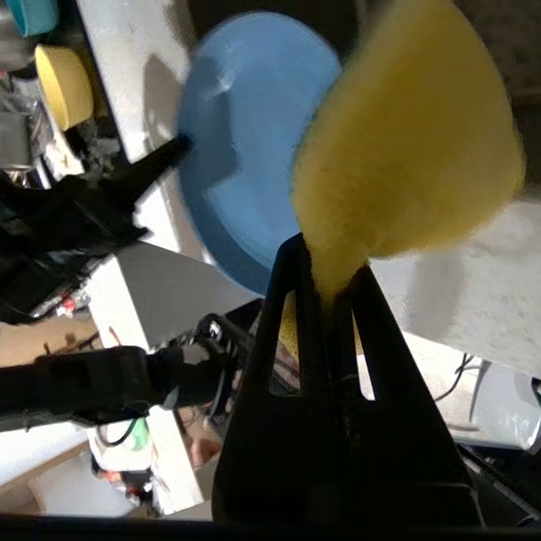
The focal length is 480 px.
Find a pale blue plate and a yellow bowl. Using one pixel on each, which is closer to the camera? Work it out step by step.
Pale blue plate: at (236, 204), depth ≈ 42.0 cm
Yellow bowl: at (62, 74), depth ≈ 69.7 cm
Comparison: 42.0 < 69.7
Closer to the camera: pale blue plate
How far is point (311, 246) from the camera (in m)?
0.107
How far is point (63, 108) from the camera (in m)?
0.713
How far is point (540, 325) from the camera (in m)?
0.241
